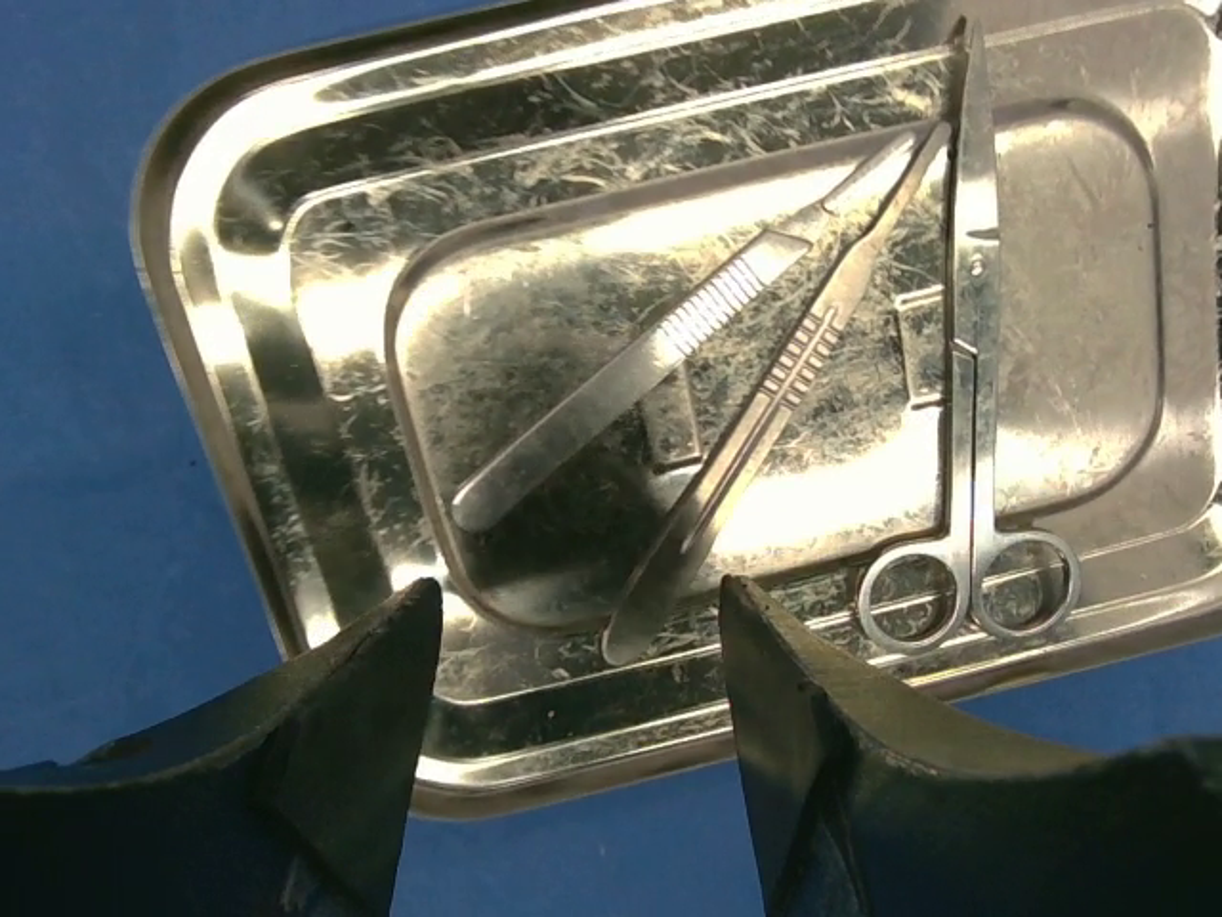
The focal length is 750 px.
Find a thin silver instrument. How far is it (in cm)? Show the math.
Pixel: (757, 266)
Edge pixels: (456, 523), (911, 133)
Apparent span = sqrt((911 - 456)^2 + (523 - 133)^2) = 599 px
Actual span ≈ 12.7 cm
Depth = focal length * actual span / apparent span = 750 * 12.7 / 599 = 15.9 cm
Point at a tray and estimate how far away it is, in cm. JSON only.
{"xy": [401, 234], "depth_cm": 15.1}
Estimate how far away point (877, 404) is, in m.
0.166
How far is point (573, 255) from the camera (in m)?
0.154
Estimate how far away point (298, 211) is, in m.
0.147
